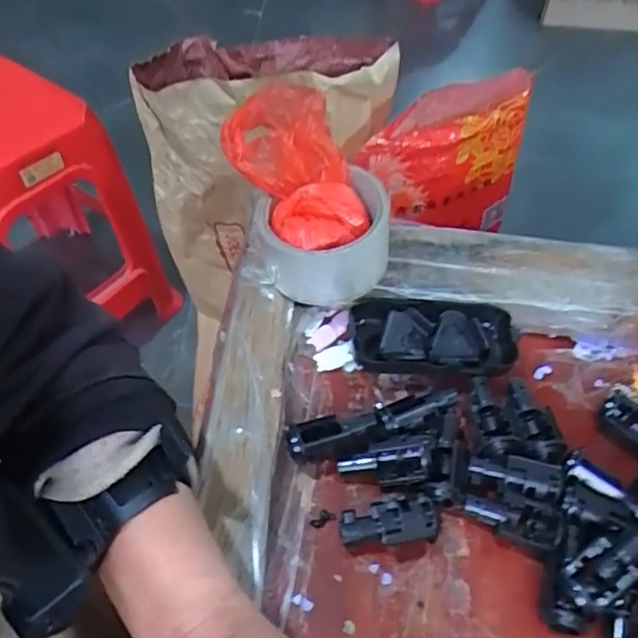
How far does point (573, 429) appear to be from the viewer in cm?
39.1

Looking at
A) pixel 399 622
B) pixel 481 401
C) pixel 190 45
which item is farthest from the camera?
pixel 190 45

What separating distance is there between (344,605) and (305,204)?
0.234 metres

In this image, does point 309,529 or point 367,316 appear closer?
point 309,529

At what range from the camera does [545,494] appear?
0.335 meters

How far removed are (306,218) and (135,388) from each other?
0.153 metres

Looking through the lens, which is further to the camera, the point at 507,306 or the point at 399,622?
the point at 507,306

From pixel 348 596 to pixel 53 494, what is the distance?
158mm

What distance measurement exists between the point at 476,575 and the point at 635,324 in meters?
0.211

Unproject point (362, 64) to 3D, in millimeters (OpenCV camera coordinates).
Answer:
(53, -312, 722)

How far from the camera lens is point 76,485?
264 mm

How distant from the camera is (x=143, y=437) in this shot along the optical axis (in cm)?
27.6

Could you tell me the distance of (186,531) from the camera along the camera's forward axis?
264mm

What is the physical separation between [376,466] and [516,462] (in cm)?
8.1

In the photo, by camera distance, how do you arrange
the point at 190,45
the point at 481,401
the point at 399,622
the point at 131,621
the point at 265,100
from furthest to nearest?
the point at 190,45
the point at 265,100
the point at 481,401
the point at 399,622
the point at 131,621

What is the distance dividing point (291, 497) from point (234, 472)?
0.037 meters

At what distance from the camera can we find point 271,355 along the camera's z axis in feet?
1.245

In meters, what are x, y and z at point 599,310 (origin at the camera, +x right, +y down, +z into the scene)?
(0.193, -0.006, 0.405)

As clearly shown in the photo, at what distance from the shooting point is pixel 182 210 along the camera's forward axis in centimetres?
89.6

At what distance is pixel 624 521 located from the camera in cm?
32.2

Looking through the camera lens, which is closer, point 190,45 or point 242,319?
point 242,319

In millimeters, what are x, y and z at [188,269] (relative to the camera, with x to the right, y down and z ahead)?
(-225, -85, 1015)

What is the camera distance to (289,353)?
1.284 ft
